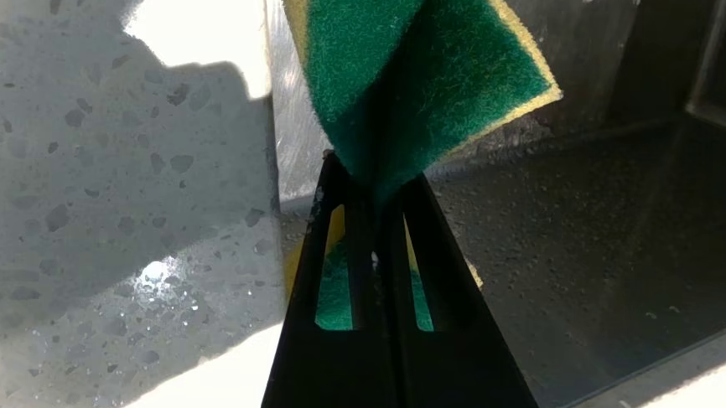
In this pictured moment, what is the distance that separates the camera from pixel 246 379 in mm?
129

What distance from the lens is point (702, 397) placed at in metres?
0.274

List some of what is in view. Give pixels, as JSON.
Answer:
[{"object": "sponge", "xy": [403, 54]}]

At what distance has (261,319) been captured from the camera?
4.85 inches

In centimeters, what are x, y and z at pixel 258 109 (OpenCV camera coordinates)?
(-2.0, -1.8, 10.1)

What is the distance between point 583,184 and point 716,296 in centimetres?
12.1

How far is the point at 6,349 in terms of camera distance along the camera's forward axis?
0.097 metres

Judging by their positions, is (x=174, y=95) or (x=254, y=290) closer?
(x=174, y=95)

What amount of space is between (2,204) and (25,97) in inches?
0.75

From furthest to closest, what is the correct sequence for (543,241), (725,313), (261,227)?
1. (543,241)
2. (725,313)
3. (261,227)

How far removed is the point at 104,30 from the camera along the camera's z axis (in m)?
0.083

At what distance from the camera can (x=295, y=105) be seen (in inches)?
13.29

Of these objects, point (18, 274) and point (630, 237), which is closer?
point (18, 274)

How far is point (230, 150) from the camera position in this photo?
10.2cm

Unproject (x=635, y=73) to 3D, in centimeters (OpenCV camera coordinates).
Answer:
(22.7, -11.0, 47.4)

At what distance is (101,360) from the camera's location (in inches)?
4.25

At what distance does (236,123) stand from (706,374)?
0.267m
